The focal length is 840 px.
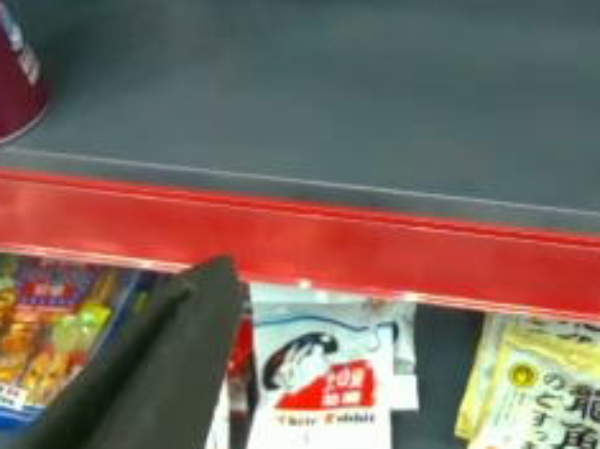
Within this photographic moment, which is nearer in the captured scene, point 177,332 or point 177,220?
point 177,332

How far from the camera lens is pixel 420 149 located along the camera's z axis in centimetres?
37.7

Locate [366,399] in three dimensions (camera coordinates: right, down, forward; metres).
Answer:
(0.057, 0.152, 0.722)

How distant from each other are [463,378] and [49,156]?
0.457 m

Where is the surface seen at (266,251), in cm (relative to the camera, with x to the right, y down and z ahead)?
(-1.3, 1.3, 38.4)

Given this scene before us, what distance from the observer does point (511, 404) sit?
69.9cm

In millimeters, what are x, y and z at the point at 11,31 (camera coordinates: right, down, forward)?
(-121, -82, 412)

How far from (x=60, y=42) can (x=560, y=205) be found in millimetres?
278

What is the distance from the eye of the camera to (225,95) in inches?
16.74

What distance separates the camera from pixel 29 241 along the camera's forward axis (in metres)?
0.430

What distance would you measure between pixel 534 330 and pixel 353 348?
0.167 meters

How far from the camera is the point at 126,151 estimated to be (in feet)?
1.332

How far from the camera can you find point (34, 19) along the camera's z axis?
1.634 feet

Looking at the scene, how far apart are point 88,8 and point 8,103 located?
104mm

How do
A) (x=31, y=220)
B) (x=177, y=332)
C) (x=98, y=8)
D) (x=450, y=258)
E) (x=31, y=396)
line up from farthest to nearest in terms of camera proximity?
(x=31, y=396)
(x=98, y=8)
(x=31, y=220)
(x=450, y=258)
(x=177, y=332)

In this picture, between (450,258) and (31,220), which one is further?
(31,220)

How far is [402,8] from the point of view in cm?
45.6

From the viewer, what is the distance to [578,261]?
0.332m

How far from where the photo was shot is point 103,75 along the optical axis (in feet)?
1.482

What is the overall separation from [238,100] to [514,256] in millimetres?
156

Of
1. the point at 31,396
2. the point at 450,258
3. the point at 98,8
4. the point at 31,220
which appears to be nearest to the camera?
the point at 450,258

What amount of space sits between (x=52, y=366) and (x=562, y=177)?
0.597 meters

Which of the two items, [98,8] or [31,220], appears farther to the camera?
[98,8]
